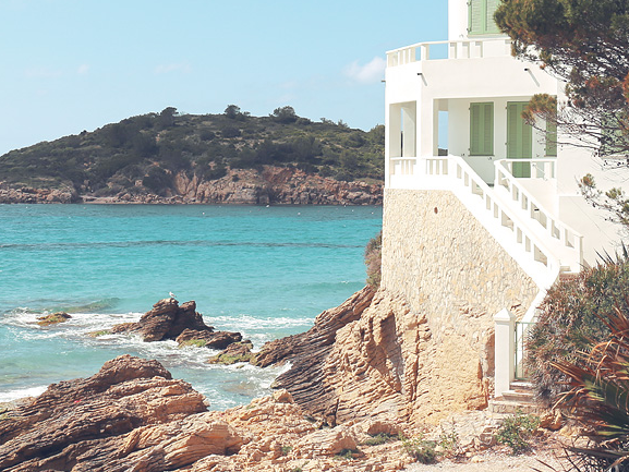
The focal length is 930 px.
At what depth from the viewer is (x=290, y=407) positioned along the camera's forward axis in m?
16.8

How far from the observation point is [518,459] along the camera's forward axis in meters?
12.2

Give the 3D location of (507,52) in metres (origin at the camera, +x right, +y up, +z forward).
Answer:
(4.38, 4.25, 22.11)

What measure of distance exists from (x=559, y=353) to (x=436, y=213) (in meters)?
6.78

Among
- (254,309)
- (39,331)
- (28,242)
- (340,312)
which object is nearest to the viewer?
(340,312)

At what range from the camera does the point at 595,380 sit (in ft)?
19.1

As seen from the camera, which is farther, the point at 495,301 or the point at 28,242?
the point at 28,242

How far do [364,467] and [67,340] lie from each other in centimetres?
2105

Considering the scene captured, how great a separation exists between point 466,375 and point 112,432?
701 cm

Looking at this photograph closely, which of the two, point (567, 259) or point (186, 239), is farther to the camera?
point (186, 239)

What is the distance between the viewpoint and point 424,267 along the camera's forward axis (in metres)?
20.8

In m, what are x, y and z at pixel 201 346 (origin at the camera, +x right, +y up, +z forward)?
(-3.86, -3.72, 31.29)

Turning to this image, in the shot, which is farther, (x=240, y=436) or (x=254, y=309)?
(x=254, y=309)

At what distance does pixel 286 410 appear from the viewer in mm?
16435

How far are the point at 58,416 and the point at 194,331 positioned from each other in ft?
50.6

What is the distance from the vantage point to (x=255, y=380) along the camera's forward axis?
25790 millimetres

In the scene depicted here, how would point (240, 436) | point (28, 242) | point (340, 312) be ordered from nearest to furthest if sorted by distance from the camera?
point (240, 436) → point (340, 312) → point (28, 242)

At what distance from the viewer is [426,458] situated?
42.0 ft

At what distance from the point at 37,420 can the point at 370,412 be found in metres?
7.65

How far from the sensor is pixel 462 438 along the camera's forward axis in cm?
1360

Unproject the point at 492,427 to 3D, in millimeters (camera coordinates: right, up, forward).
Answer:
(2435, -2680, 13750)

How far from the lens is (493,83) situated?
22016mm

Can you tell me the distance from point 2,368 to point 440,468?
17712 mm
